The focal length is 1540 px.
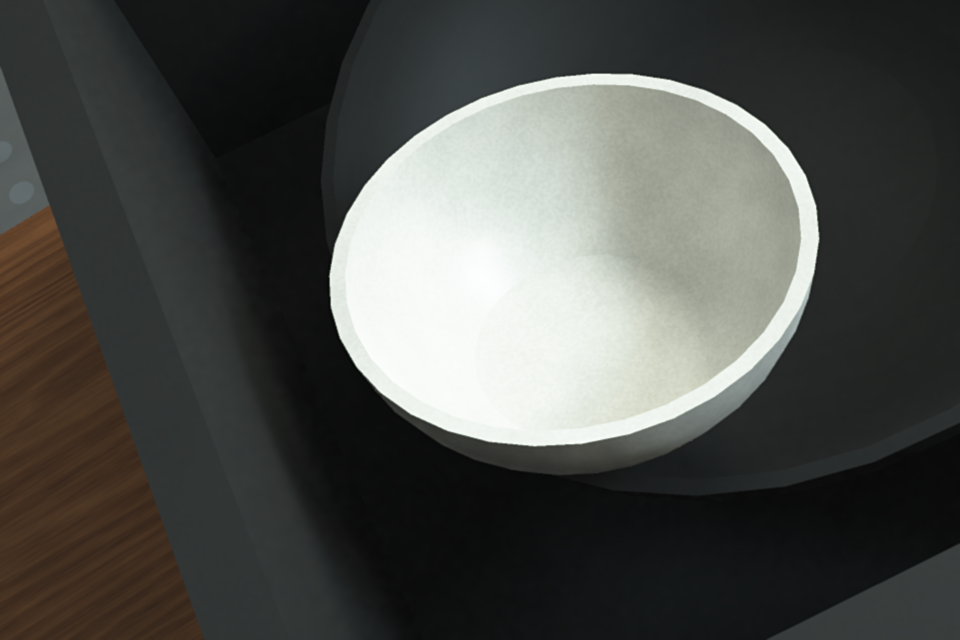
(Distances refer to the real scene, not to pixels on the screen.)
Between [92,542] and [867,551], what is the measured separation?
0.203 meters

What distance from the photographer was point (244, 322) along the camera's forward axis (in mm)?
336

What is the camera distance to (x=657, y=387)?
0.295 meters

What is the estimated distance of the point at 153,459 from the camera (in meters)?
0.230

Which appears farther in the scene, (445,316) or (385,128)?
(385,128)

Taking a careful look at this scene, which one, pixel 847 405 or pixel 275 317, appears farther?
pixel 275 317

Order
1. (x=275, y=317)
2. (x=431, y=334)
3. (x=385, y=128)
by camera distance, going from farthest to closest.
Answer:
(x=275, y=317) > (x=385, y=128) > (x=431, y=334)

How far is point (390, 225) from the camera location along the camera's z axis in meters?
0.305

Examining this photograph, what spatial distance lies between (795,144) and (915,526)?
3.88 inches

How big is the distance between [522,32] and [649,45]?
0.031 m

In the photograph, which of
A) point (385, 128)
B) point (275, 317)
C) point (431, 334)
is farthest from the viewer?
point (275, 317)

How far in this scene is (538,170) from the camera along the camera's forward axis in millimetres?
318

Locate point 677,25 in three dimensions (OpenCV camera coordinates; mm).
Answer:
(48, -72, 374)

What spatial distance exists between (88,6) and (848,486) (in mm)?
212

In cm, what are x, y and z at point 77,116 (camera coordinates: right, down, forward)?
(-6.8, -3.4, 26.1)

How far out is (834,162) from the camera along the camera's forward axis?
1.129 ft

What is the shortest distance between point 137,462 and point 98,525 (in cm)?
2.0

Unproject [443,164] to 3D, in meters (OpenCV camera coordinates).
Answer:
(-0.007, -0.031, 0.311)

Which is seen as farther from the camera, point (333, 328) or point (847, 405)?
point (333, 328)

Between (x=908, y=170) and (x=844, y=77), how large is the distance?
30 millimetres

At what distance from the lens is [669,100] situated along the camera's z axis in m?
0.303

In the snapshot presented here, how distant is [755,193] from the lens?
0.296 m

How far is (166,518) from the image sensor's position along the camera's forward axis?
0.740 ft
